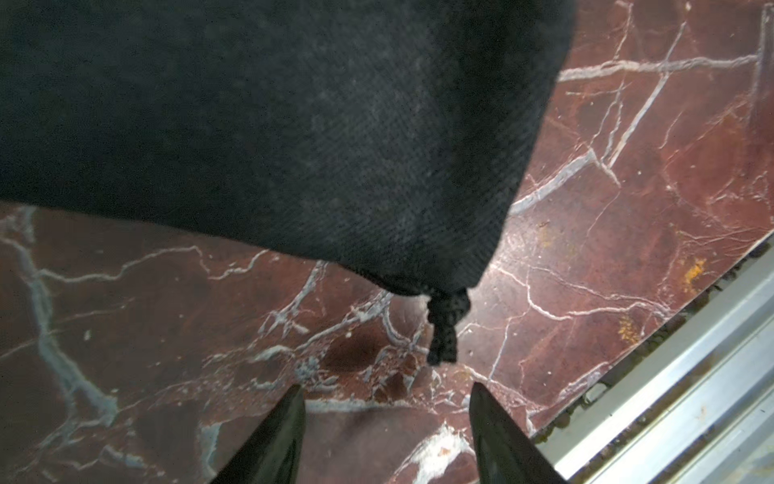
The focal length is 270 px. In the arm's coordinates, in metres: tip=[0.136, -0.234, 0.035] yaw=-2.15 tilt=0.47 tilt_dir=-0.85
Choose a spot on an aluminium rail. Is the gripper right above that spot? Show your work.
Aluminium rail: at (690, 376)
Where the gripper would land: (379, 359)
Gap right in the picture ≈ 0.162 m
Gap up in the picture ≈ -0.017 m
Picture right, in the arm's axes = (cos(yaw), sin(yaw)) = (cos(-2.15), sin(-2.15)) = (-0.547, -0.837)
Picture up, in the arm's axes = (-sin(yaw), cos(yaw)) = (0.837, -0.547)
Move = gap right × picture right + gap up × picture up = 0.162 × (-0.547, -0.837) + (-0.017) × (0.837, -0.547) = (-0.103, -0.126) m
Target = tip + move = (0.136, -0.234) + (-0.103, -0.126) = (0.033, -0.360) m
Length of the move = √((-0.103)² + (-0.126)²) = 0.163 m
Lined up (within 0.02 m)? 0.163 ≥ 0.02, so no
